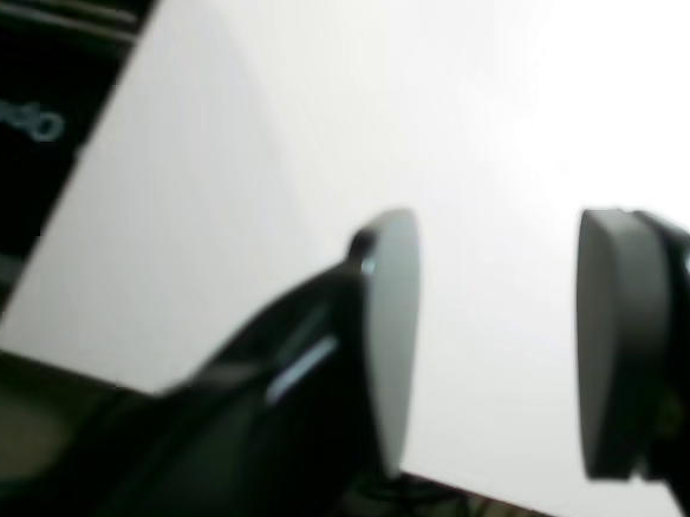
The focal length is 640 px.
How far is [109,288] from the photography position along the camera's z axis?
320mm

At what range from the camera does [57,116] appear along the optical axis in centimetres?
98.7

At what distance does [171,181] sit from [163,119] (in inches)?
1.36

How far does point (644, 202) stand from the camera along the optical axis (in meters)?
0.255

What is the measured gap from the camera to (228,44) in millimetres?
351

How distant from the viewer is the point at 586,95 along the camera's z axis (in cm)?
28.1

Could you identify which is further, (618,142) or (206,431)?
(618,142)

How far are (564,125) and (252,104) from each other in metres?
0.150

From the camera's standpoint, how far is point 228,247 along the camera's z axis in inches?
12.18

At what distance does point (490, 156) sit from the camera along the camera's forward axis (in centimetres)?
28.5

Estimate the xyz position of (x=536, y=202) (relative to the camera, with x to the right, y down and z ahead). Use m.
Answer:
(0.083, -0.025, 0.271)

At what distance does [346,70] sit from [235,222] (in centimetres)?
9.1

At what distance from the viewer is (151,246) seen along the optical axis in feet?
1.056

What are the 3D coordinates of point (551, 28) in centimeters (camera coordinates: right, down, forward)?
(9.8, -11.0, 29.8)

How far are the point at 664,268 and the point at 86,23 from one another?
1042mm

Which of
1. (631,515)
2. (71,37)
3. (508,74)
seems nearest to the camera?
(631,515)

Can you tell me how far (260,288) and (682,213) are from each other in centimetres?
18.5

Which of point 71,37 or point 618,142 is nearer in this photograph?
point 618,142

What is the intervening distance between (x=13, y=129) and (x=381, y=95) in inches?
32.43

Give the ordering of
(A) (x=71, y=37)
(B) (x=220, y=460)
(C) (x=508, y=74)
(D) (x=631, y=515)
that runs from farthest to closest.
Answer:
1. (A) (x=71, y=37)
2. (C) (x=508, y=74)
3. (D) (x=631, y=515)
4. (B) (x=220, y=460)

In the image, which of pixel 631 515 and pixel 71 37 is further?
pixel 71 37

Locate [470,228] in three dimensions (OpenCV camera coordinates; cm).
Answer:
(5.5, -1.3, 27.6)

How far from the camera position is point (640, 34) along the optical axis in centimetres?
28.3
